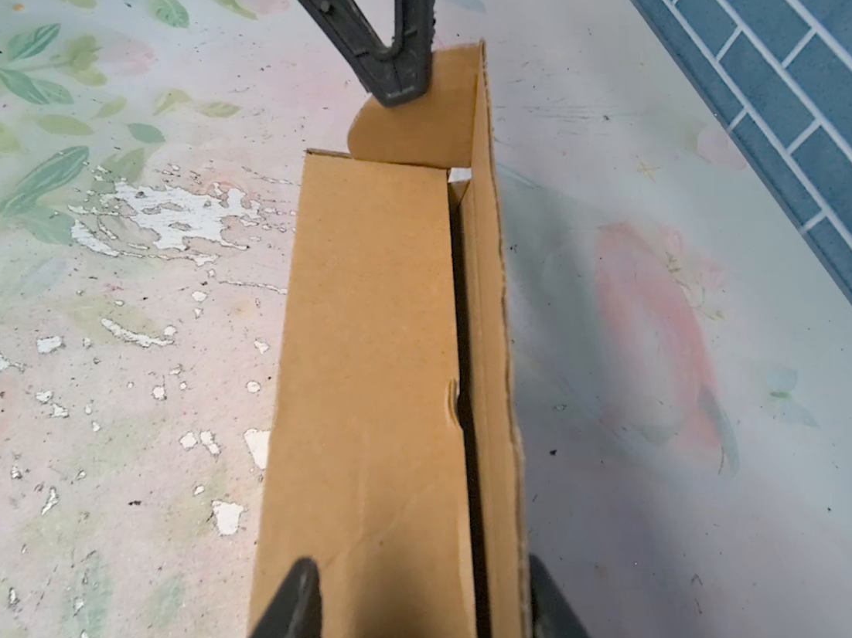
State the distance between the gripper fingertips and the box at pixel (393, 497). Report lengths in inches.
Answer:
I'd put it at 1.2 inches.
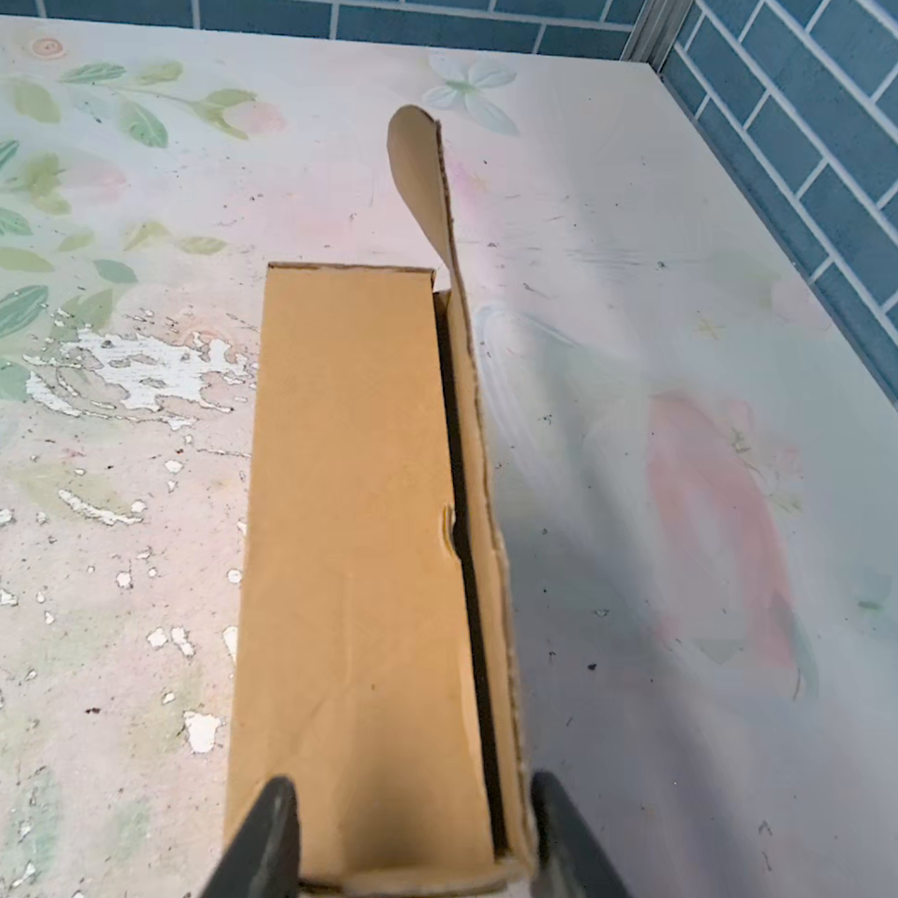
State the distance between the gripper fingertips and the box at pixel (377, 668). Report lengths in inches.
Answer:
I'd put it at 1.2 inches.
